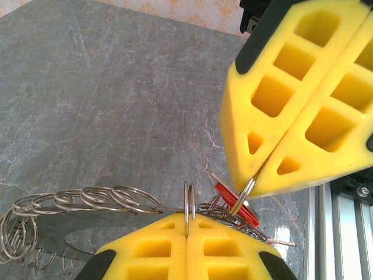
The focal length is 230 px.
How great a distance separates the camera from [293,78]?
0.07 m

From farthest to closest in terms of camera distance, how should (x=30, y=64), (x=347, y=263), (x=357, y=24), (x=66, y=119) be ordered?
(x=30, y=64), (x=66, y=119), (x=347, y=263), (x=357, y=24)

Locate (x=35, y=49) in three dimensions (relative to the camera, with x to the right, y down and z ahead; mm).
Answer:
(-303, -187, 466)

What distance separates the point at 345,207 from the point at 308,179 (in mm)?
310

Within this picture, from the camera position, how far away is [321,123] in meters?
0.07

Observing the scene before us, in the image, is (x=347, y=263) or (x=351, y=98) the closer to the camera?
(x=351, y=98)

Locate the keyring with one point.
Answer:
[87, 202]

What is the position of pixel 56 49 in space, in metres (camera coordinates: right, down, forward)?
(-0.262, -0.187, 0.469)

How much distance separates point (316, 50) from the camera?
0.217ft

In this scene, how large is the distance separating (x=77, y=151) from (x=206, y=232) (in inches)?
11.80

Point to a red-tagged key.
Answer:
(245, 213)

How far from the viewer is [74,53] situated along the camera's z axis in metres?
0.47

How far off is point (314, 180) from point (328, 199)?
0.986ft

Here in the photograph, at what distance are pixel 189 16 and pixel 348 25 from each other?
24.27 inches

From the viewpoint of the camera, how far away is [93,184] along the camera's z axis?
0.30 metres

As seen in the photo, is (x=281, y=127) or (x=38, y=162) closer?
(x=281, y=127)

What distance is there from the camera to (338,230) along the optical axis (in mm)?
286

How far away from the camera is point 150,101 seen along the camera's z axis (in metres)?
0.40

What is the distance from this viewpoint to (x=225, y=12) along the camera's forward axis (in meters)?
0.57
